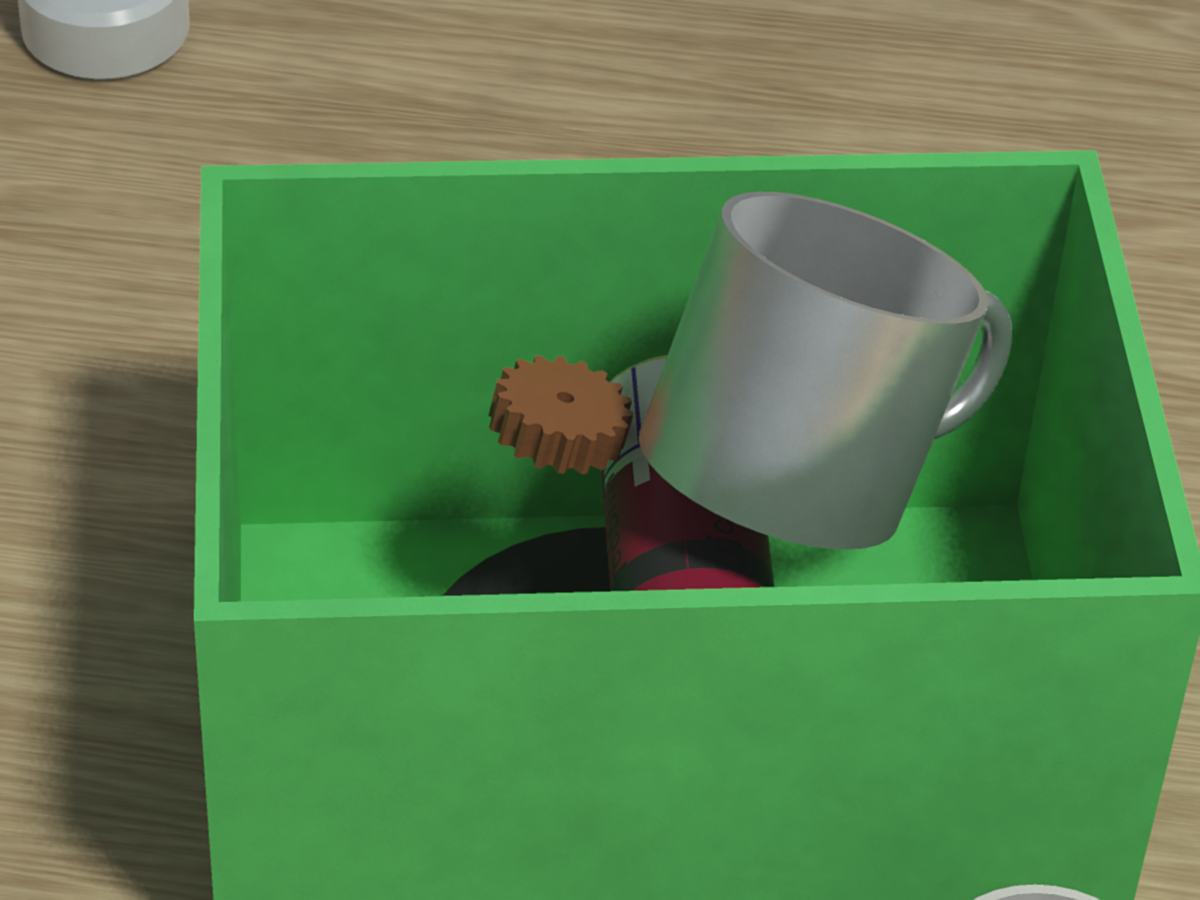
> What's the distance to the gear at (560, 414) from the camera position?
112 cm
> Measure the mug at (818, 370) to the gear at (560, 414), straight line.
11 cm
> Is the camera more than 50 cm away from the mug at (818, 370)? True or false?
true
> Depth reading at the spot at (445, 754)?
105 cm
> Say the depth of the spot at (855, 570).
125 cm
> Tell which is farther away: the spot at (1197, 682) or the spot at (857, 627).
the spot at (1197, 682)
